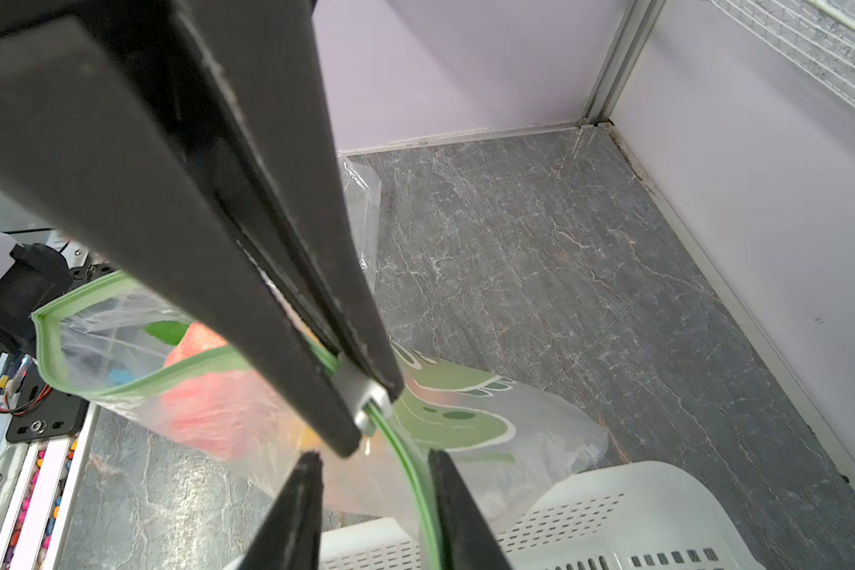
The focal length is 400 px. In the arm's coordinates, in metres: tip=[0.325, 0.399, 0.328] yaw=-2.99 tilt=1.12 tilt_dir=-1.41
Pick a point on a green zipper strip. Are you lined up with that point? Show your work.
Green zipper strip: pixel (417, 497)
Spot straight below the gripper: (379, 543)
Error right in the image ≈ 0.010 m
Error up in the image ≈ -0.005 m (as if seen from straight overhead; perspective puts the point's pixel above the landing spot)
Image right, in the arm's axes = (cos(yaw), sin(yaw)) = (cos(-2.99), sin(-2.99)) = (-0.989, -0.151)
Image up, in the arm's axes = (-sin(yaw), cos(yaw)) = (0.151, -0.989)
Move = error right · image right + error up · image up = 0.010 · (-0.989, -0.151) + (-0.005) · (0.151, -0.989) = (-0.011, 0.003) m
Goal = tip + move = (0.325, 0.399) + (-0.011, 0.003) = (0.314, 0.402) m
Distance to move = √((-0.011)² + 0.003²) = 0.011 m
Lined up (within 0.02 m)? 0.011 < 0.02, so yes
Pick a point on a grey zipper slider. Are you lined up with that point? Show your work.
Grey zipper slider: pixel (361, 392)
Spot straight below the gripper: (379, 543)
Error right in the image ≈ -0.002 m
Error up in the image ≈ 0.012 m
Image right, in the arm's axes = (cos(yaw), sin(yaw)) = (cos(-2.99), sin(-2.99)) = (-0.989, -0.151)
Image up, in the arm's axes = (-sin(yaw), cos(yaw)) = (0.151, -0.989)
Move = error right · image right + error up · image up = -0.002 · (-0.989, -0.151) + 0.012 · (0.151, -0.989) = (0.004, -0.012) m
Goal = tip + move = (0.325, 0.399) + (0.004, -0.012) = (0.329, 0.387) m
Distance to move = √(0.004² + (-0.012)²) = 0.013 m
Lined up (within 0.02 m)? 0.013 < 0.02, so yes
